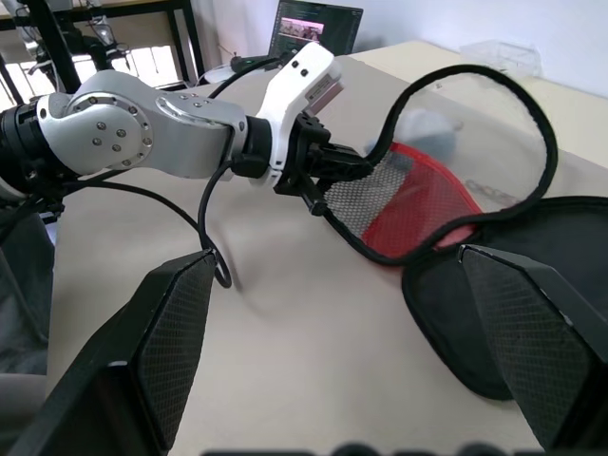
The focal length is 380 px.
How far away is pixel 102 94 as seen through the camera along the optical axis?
226 mm

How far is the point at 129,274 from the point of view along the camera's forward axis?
33.0 cm

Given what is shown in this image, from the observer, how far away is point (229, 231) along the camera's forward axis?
0.36m

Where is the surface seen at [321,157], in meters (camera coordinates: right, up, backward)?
(0.019, 0.057, -0.302)

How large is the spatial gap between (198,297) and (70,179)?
0.23m

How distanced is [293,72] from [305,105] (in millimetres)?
28

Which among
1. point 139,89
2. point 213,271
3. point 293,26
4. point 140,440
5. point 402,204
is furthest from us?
point 293,26

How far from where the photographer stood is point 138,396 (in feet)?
0.20

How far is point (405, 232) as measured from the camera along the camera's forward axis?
0.33 meters

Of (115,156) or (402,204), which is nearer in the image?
(115,156)

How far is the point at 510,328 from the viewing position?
80 mm

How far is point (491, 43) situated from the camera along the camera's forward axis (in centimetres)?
70.0

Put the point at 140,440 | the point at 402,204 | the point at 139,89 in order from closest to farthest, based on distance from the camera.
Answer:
1. the point at 140,440
2. the point at 139,89
3. the point at 402,204

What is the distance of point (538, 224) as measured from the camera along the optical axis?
0.33 metres

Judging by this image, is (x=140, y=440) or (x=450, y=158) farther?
(x=450, y=158)

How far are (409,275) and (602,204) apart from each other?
0.21 meters

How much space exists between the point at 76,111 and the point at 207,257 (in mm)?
193

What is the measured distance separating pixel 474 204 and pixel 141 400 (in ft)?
1.09

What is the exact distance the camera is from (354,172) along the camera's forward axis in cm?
33.1

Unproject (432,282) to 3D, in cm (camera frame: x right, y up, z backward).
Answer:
(10.3, -4.2, -28.7)

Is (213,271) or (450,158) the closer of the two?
(213,271)

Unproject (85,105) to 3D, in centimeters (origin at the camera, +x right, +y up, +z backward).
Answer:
(-13.1, 7.5, -22.8)

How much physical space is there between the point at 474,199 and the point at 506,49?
0.48m
